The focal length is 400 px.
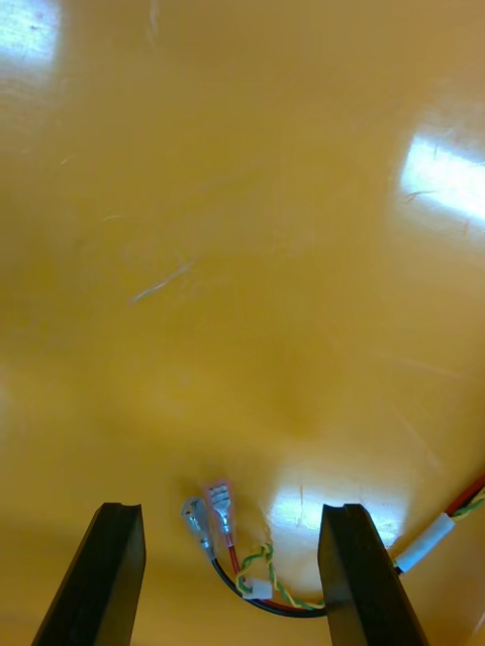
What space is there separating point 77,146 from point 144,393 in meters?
0.07

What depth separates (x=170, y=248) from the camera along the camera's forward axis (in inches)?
4.23

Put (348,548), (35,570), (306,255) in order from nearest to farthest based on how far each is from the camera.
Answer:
(348,548) → (306,255) → (35,570)

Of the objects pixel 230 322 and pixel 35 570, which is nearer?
pixel 230 322

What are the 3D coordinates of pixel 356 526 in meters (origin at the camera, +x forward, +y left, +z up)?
(0.092, -0.029, -0.048)

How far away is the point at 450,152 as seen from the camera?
0.10 m

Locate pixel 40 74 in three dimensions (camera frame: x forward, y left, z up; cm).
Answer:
(9.6, 4.7, 6.1)

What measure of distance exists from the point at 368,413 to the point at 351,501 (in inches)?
1.24

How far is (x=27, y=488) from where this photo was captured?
127 mm

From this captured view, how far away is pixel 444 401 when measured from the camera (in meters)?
0.12

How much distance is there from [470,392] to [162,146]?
0.369ft

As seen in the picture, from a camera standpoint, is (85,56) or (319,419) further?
(319,419)

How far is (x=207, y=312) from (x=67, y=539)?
0.301 feet

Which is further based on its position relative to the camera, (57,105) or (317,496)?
(317,496)

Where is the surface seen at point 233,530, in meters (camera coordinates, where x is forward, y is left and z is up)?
(0.131, 0.000, -0.069)

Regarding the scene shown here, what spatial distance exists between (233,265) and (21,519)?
0.11m

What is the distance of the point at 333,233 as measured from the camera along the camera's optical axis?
0.351 feet

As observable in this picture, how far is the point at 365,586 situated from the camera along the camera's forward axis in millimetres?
77

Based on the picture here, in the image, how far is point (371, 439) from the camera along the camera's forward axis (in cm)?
12.3

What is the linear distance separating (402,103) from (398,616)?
112 mm

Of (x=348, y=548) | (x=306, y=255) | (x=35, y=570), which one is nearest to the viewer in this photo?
(x=348, y=548)

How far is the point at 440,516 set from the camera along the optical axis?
130 millimetres

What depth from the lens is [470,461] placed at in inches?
4.93
